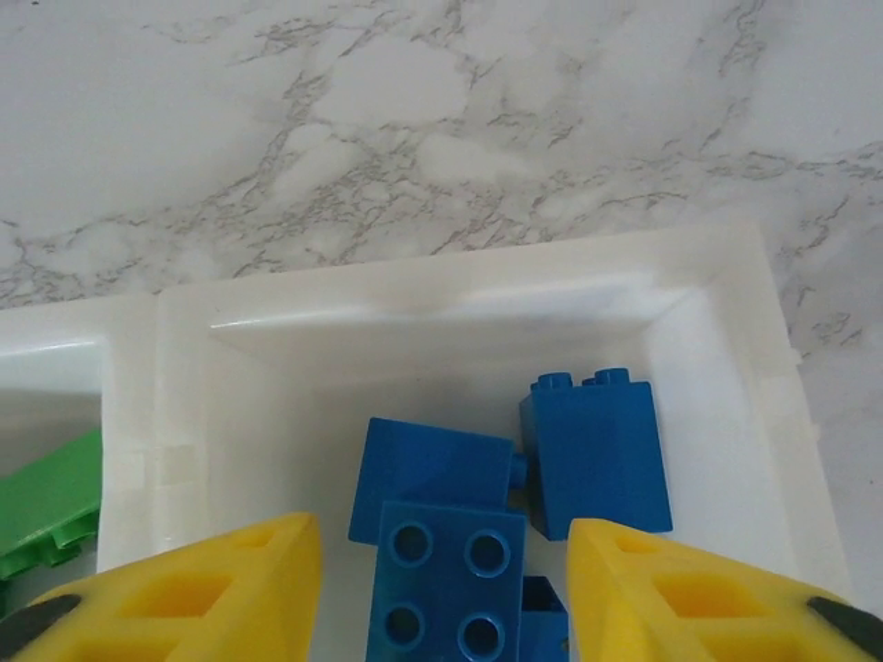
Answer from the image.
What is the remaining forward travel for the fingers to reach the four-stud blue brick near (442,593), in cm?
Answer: 0.9 centimeters.
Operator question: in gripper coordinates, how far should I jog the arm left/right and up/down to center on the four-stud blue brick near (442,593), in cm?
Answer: 0.1 centimeters left and 2.3 centimeters down.
